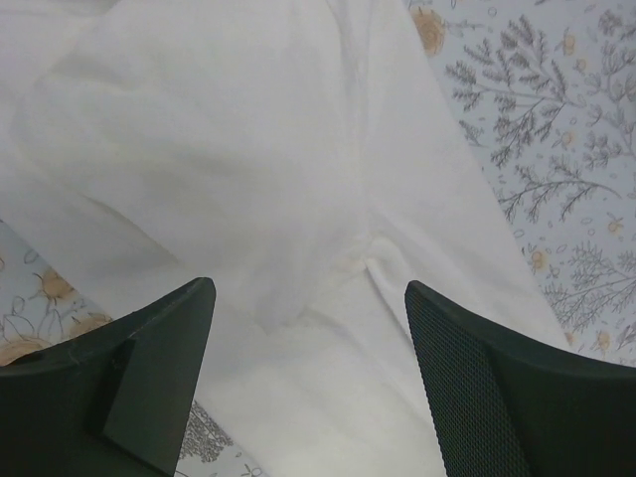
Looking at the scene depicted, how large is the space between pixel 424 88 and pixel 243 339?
0.205 metres

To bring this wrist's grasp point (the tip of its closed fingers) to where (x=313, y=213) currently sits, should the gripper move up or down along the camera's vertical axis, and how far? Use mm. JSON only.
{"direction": "up", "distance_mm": 37}

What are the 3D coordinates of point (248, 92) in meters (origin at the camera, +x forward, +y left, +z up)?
(0.232, 0.037, 0.089)

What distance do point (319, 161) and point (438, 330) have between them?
0.526 feet

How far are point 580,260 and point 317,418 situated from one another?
0.246 m

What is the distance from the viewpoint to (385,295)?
27.4 cm

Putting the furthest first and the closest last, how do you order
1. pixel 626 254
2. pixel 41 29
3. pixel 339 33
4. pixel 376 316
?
pixel 626 254, pixel 376 316, pixel 339 33, pixel 41 29

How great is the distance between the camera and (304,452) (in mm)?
275

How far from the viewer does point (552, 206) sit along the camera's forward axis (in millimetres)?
300

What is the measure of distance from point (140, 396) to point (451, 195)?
0.800 feet

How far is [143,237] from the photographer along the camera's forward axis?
22.9 cm

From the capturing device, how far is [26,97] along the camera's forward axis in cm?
20.4

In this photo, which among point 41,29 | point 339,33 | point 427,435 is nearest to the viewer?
point 41,29

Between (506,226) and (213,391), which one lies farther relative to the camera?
(506,226)

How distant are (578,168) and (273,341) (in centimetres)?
26.9

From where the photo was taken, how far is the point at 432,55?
0.847ft

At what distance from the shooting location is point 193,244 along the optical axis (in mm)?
237

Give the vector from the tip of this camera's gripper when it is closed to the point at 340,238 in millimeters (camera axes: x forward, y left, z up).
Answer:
(110, -21, 21)

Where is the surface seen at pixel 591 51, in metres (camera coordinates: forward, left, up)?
(0.290, -0.212, 0.144)

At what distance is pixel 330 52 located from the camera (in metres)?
0.241

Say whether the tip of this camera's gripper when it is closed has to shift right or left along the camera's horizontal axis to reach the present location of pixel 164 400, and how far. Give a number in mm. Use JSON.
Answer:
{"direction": "left", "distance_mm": 37}

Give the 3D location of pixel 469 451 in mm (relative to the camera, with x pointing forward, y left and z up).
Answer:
(90, -37, -49)

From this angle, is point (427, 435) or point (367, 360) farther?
point (427, 435)

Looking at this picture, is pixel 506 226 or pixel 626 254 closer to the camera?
pixel 506 226

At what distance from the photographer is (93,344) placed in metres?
0.084

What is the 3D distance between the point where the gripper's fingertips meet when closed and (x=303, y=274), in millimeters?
108
